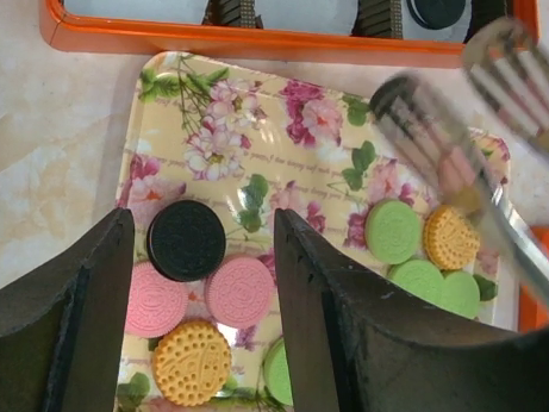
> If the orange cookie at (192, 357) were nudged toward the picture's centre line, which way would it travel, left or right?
right
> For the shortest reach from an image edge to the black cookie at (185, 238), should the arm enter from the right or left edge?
left
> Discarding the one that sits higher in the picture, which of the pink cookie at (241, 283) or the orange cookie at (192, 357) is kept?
the orange cookie
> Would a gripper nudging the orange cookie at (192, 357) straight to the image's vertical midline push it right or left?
right
